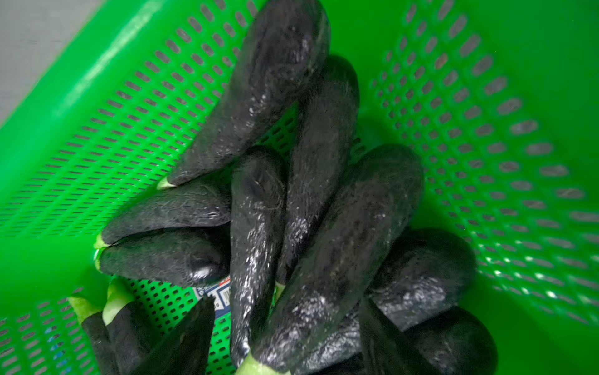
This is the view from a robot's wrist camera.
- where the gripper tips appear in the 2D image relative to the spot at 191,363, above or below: Above.
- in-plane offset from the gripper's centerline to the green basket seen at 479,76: Right 7 cm; up 9 cm.
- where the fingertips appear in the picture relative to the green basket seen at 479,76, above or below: Below.
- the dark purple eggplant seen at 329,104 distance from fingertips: 9 cm.
